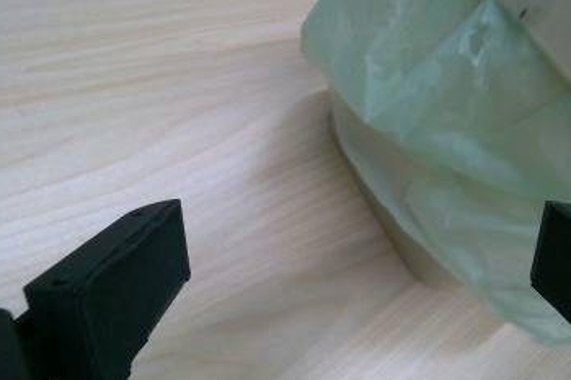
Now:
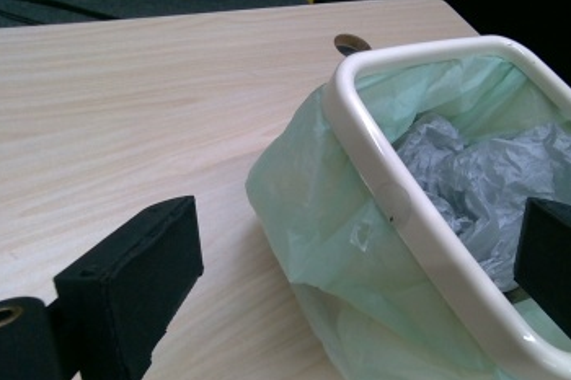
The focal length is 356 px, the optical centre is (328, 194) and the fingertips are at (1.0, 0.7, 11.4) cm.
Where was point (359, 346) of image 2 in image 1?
[442, 207]
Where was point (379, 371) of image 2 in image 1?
[471, 228]
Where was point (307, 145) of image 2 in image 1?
out of view
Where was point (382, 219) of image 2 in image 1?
[505, 19]
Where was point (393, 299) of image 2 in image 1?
[499, 140]
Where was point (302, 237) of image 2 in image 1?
[382, 69]
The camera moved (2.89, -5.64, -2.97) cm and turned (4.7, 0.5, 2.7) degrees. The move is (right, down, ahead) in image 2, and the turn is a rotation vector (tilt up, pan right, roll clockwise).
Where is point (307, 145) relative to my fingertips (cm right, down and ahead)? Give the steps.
Same point in image 1: out of view, so can't triangulate
Estimated depth ≈ 15.7 cm
Right of the camera = (x - centre x) · depth / focal length = (307 - 328) · 15.7 / 356 = -0.9 cm
Down from the camera = (y - centre y) · depth / focal length = (145 - 194) · 15.7 / 356 = -2.2 cm
From the fingertips = (right, down, depth) - fingertips = (-0.9, -2.2, 15.7) - (1.0, 0.7, 11.4) = (-1.9, -2.9, 4.3) cm
Between the fingers? no
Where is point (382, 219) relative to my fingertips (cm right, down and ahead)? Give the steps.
Same point in image 1: (505, 19)
Lens distortion: small
With the camera's turn undone = (505, 19) rotated by (-4.7, -0.5, -2.7) degrees = (487, 47)
Shift in y = 47 - 219 = -172 px
Pixels from centre = 47 - 194 = -147 px
Depth = (focal length · move down - pixels from centre · move ahead) / shift = (356 · (-5.64) - (-147) · (-2.97)) / (-172) = (-2007.84 - 436.59) / (-172) = -2444.43 / (-172) = 14.2 cm
Right of the camera = (x - centre x) · depth / focal length = (382 - 328) · 14.2 / 356 = 2.2 cm
Down from the camera = (y - centre y) · depth / focal length = (219 - 194) · 14.2 / 356 = 1.0 cm
From the fingertips = (right, down, depth) - fingertips = (2.2, 1.0, 14.2) - (1.0, 0.7, 11.4) = (1.2, 0.3, 2.8) cm
Between the fingers? no
